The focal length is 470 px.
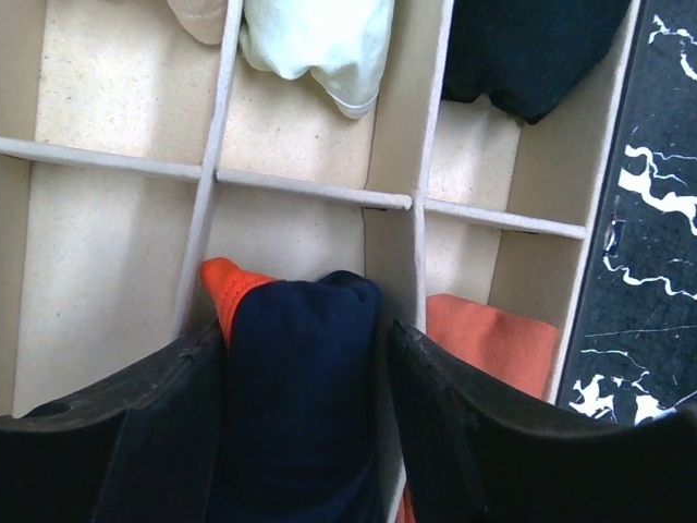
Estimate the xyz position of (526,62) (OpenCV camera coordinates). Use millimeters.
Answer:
(50, -56, 135)

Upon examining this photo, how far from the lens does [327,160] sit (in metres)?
0.171

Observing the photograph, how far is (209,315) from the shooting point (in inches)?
5.71

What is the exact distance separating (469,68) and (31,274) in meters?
0.153

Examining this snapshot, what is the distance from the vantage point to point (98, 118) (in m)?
0.148

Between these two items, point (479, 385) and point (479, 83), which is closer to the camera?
point (479, 385)

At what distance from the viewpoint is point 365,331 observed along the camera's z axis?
0.135m

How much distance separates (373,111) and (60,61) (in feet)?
0.344

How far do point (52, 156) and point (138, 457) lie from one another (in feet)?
0.263

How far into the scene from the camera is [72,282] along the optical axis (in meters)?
0.153

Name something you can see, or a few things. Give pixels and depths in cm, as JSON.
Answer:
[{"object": "box", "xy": [319, 193], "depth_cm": 13.3}, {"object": "rust-orange underwear", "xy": [493, 343], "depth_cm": 14.6}, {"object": "navy underwear", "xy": [303, 409], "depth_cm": 12.5}]

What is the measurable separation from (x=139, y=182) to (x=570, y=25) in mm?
139

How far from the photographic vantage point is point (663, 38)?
0.680ft

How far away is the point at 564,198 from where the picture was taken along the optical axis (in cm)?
16.2

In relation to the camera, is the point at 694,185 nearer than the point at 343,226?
No

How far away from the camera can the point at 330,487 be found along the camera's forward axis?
5.11 inches

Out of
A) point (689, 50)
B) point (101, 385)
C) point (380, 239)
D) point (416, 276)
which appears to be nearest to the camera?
point (101, 385)

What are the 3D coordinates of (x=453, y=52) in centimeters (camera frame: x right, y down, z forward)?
(3.0, -6.1, 13.9)
